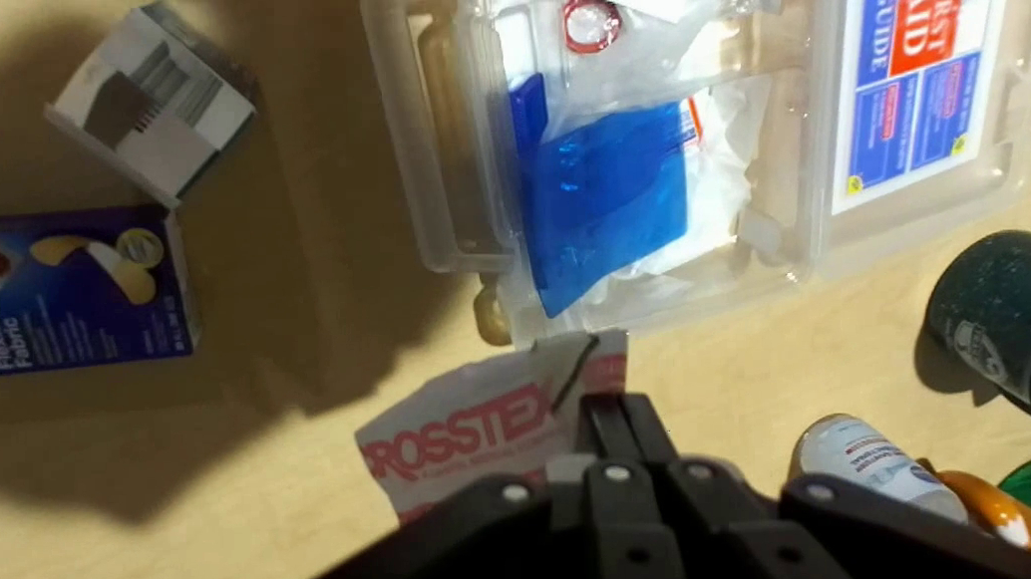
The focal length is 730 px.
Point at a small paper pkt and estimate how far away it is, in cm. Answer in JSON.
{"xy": [474, 425], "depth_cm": 17.9}
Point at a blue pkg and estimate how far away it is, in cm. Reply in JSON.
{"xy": [609, 195], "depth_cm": 38.2}
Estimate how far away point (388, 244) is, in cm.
40.0
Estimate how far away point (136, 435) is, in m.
0.419
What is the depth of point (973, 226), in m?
0.495
